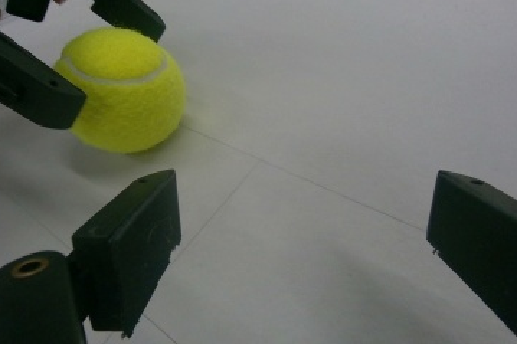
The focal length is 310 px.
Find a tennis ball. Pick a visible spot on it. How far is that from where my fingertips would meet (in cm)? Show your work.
Where the fingertips would meet: at (299, 189), depth ~ 11.2 cm
Tennis ball: at (114, 64), depth ~ 14.6 cm
Forward = object depth - fingertip depth = 14.6 - 11.2 = 3.4 cm
Right of the fingertips ~ -8.4 cm
Down from the fingertips ~ -5.7 cm
Total distance = sqrt(forward**2 + right**2 + down**2) = sqrt(3.4**2 + (-8.4)**2 + (-5.7)**2) = 10.7 cm
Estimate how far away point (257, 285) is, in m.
0.132
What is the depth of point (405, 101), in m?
0.193
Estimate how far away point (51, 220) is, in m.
0.165
